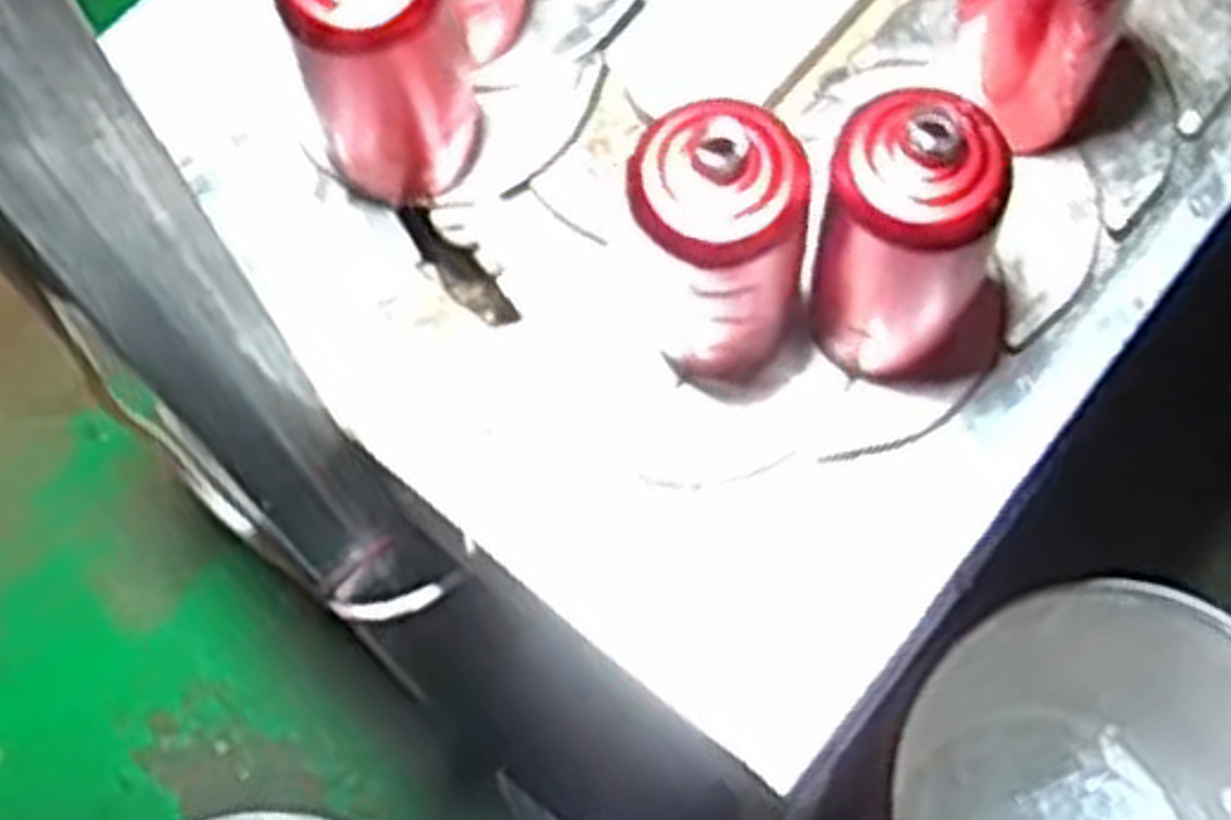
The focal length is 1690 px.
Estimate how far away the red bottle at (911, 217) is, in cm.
79.8
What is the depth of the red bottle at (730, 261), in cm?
79.5
